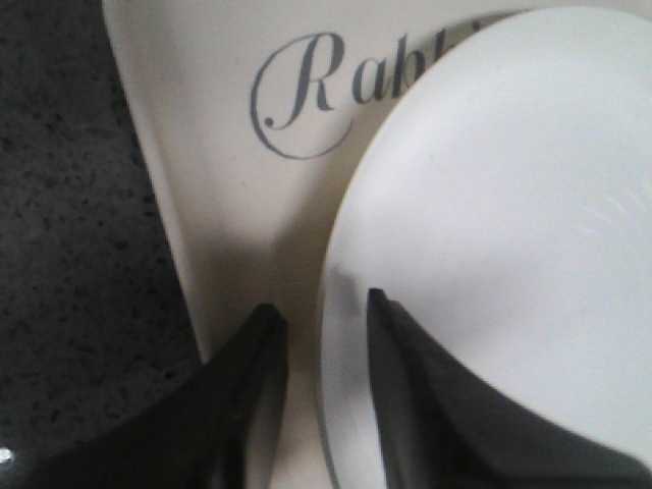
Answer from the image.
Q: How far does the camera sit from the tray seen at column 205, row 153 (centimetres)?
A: Roughly 12.4 centimetres.
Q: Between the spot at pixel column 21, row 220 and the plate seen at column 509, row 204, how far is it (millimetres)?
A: Roughly 133 millimetres.
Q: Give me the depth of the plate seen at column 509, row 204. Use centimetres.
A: Roughly 15.7 centimetres.
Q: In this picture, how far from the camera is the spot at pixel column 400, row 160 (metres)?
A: Roughly 0.138 metres.
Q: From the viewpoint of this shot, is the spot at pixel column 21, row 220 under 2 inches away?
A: No.
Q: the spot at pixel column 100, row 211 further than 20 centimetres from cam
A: No.
